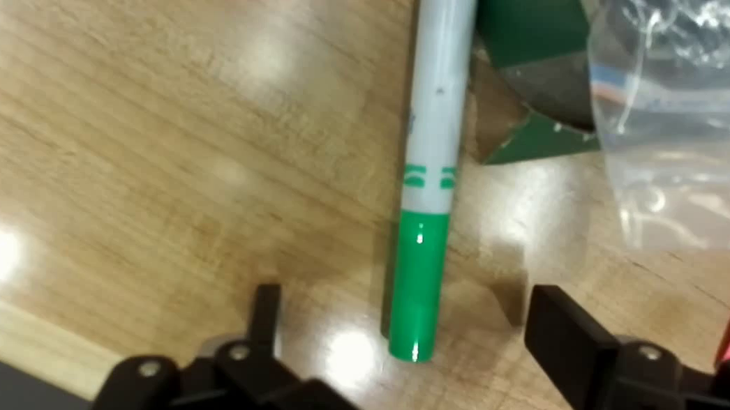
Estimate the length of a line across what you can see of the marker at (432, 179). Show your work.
Actual span ≈ 1.5 cm
Opposite edges: (403, 176), (455, 182)
Span in pixels = √((455 − 403)² + (182 − 176)²) = 52 px
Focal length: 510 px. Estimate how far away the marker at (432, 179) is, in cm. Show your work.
Depth = focal length × actual span ÷ span in pixels = 510 × 1.5 ÷ 52 = 14.7 cm
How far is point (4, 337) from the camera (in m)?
0.164
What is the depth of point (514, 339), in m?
0.173
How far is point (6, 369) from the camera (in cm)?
16.8
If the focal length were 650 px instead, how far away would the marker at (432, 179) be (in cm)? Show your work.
Depth = focal length × actual span ÷ span in pixels = 650 × 1.5 ÷ 52 = 18.8 cm
